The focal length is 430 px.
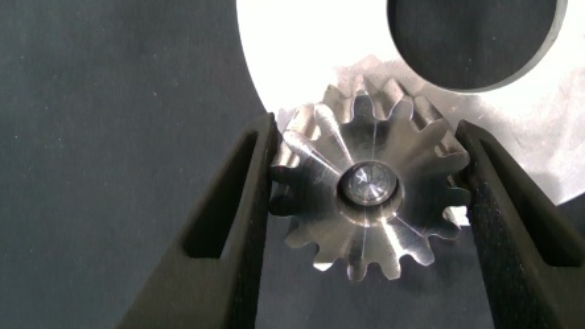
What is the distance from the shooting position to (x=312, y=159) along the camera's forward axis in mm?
102

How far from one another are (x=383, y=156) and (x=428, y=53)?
47 mm

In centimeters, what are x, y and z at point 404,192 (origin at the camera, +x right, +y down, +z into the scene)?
(2.7, 0.7, 10.1)

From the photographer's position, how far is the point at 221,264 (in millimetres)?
78

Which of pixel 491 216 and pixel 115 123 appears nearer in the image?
pixel 491 216

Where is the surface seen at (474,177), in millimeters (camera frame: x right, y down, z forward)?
(45, 3, 102)

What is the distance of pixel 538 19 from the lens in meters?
0.12

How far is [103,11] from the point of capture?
133 mm

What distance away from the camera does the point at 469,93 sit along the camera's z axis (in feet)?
0.41

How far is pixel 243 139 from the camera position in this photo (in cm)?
11.2

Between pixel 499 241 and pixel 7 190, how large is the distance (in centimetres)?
15.8

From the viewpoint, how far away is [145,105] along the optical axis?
0.463 feet

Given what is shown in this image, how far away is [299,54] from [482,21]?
0.06 m

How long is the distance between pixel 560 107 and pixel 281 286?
0.364 ft

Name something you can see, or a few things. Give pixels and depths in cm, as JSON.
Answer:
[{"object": "larger gear", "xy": [366, 204], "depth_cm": 10.7}, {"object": "round silver plate", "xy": [301, 17], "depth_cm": 12.4}]

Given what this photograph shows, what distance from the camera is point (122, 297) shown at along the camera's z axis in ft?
0.54

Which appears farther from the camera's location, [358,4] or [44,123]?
[44,123]
